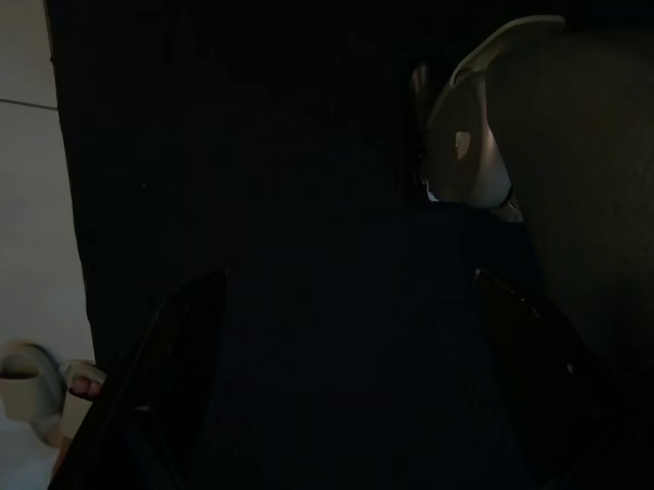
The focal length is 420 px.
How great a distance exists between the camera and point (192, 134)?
0.553m

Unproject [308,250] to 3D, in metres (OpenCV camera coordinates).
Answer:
(-0.032, 0.009, 0.608)

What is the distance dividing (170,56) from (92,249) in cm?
31.1

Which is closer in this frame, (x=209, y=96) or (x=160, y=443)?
(x=160, y=443)

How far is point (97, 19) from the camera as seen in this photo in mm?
506

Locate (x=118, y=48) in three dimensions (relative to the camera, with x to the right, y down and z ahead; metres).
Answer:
(-0.264, -0.245, 0.517)

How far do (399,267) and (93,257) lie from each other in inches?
18.21

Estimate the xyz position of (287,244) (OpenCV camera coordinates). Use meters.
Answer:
(-0.061, 0.000, 0.606)

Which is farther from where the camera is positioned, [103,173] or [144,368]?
[103,173]

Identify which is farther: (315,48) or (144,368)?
(315,48)

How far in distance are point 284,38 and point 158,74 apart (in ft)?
0.548

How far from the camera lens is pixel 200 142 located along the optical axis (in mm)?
557

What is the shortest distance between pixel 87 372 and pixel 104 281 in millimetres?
179

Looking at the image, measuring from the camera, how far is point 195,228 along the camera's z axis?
0.606 meters

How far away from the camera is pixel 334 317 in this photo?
0.652 metres

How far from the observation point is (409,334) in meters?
0.655

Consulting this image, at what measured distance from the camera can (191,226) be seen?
1.983 ft

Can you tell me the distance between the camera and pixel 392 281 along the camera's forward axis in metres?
0.617

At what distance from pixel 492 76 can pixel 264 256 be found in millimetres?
459

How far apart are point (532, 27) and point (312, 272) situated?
454 millimetres

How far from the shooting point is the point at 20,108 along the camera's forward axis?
552 millimetres
